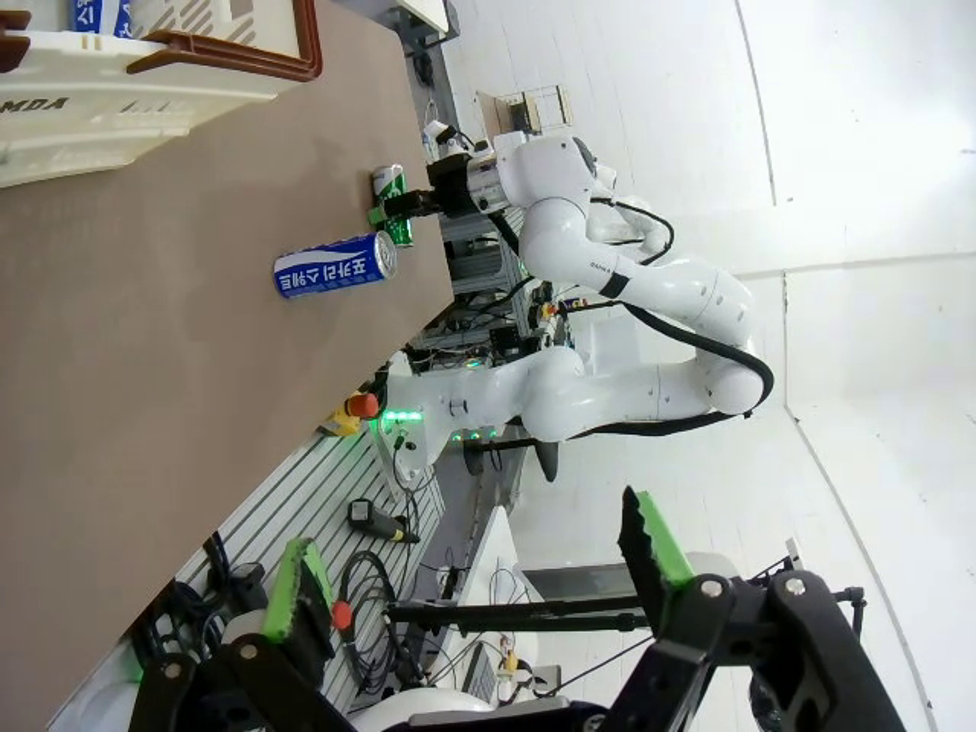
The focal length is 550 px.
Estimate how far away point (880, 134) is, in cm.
303.0
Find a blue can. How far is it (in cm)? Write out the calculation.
Position in the image: (357, 260)
Edges: (331, 244), (339, 286)
Span in pixels = sqrt((339 - 331)^2 + (286 - 244)^2) = 43 px
Actual span: about 4.7 cm
Distance = focal length * actual span / span in pixels = 550 * 4.7 / 43 = 60.1 cm
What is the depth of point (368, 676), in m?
0.87
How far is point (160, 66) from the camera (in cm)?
19.9
